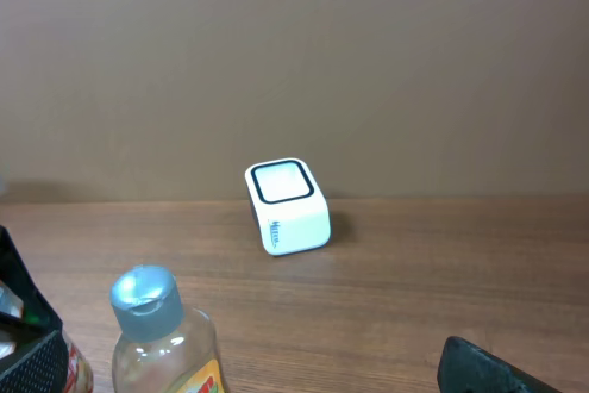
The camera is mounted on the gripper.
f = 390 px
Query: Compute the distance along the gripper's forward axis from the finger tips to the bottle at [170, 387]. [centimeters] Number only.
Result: 6.2
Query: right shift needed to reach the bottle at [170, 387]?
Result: No.
